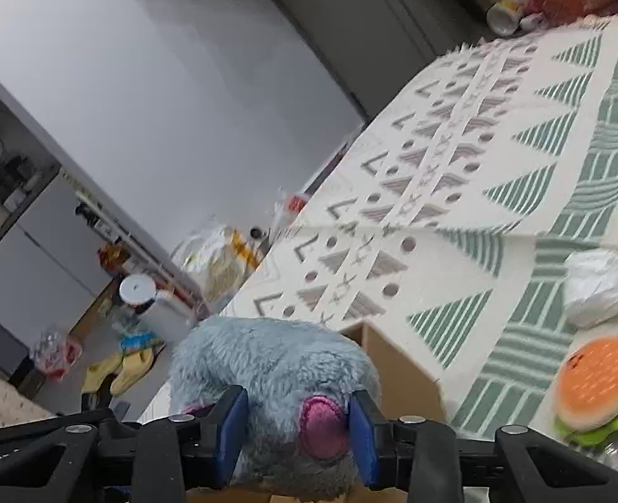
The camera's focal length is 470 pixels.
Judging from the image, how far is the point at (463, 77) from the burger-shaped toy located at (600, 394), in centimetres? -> Looks like 54.0 centimetres.
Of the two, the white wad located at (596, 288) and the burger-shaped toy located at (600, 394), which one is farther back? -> The white wad, by depth.
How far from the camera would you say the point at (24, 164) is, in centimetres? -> The point at (24, 164) sits about 238.4 centimetres away.
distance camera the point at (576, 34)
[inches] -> About 20.0 inches.
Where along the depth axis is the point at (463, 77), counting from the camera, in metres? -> Its depth is about 0.625 metres.
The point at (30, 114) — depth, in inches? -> Around 46.8 inches.
